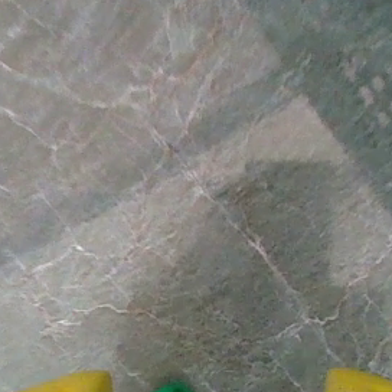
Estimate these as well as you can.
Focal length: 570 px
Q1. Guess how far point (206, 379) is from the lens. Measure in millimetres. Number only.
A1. 127

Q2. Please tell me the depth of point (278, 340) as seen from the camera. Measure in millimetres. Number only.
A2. 125

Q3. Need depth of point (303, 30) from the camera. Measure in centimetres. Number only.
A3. 12.5

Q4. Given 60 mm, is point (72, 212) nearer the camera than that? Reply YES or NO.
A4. NO

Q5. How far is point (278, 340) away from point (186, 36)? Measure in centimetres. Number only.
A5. 7.2

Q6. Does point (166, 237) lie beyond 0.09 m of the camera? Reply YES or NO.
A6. YES

